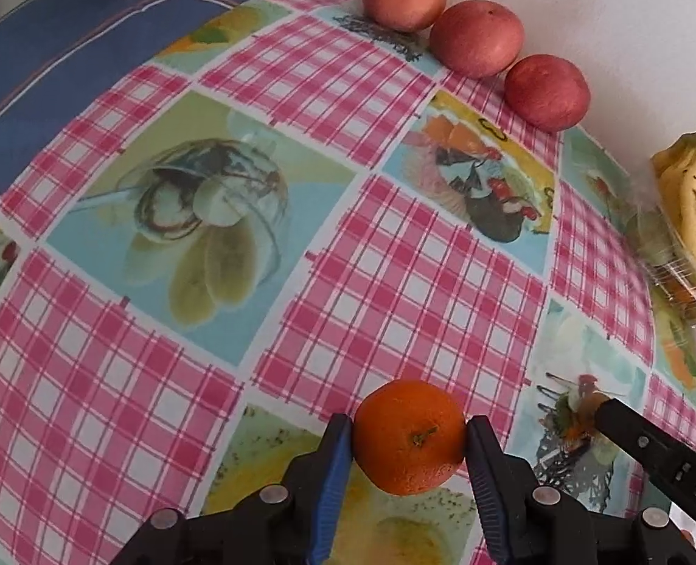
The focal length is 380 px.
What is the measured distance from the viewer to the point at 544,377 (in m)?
0.178

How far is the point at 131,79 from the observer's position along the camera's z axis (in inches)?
6.92

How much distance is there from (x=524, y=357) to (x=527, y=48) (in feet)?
1.046

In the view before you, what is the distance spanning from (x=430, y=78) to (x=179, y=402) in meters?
0.268

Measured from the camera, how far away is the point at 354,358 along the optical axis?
153 millimetres

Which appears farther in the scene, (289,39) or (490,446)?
(289,39)

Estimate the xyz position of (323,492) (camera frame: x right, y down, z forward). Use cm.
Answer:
(-0.7, 4.5, 7.2)

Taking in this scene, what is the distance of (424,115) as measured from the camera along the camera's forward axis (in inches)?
8.81

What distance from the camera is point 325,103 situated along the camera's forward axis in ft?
0.666

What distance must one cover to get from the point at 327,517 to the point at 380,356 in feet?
0.296

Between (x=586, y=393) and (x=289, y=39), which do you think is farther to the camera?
(x=289, y=39)

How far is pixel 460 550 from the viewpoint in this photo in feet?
0.424

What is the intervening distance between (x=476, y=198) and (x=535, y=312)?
0.075m

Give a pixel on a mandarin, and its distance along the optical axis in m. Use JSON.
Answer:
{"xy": [410, 435], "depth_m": 0.099}

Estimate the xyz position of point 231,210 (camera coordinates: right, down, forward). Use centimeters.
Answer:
(-5.3, -3.3, 16.2)

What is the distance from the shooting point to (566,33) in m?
0.264

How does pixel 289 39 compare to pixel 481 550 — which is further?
pixel 289 39

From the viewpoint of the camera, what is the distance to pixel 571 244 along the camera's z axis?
0.224 meters
